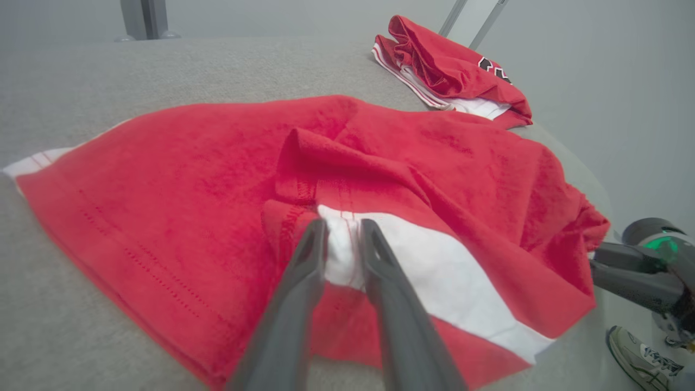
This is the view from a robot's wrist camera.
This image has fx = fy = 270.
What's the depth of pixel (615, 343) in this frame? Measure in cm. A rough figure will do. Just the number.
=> 22
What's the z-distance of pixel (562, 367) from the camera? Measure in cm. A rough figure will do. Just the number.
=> 18
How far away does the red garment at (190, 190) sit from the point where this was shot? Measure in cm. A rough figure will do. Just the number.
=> 13
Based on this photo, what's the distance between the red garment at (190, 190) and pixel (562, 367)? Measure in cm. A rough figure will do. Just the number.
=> 27
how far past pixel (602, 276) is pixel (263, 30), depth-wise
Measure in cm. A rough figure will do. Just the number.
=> 40
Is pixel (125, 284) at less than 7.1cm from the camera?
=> No.
